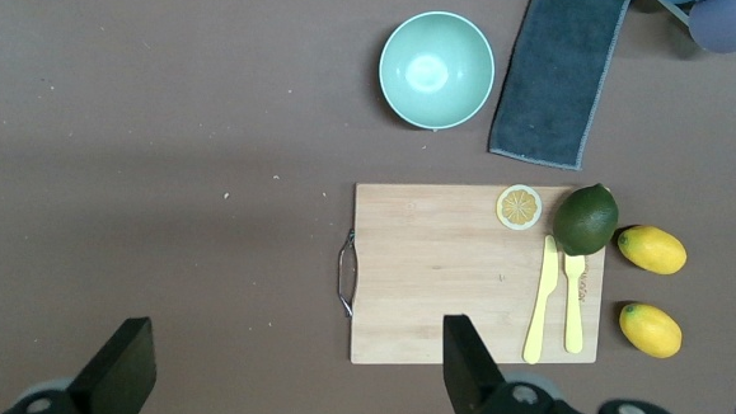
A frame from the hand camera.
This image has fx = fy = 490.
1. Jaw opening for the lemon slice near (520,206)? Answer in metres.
0.058m wide.
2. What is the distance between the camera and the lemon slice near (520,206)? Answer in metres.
It's about 0.622m away.
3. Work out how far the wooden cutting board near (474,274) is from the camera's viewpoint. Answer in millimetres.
629mm from the camera.
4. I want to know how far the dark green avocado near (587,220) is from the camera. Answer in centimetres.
I'd say 56.5cm.
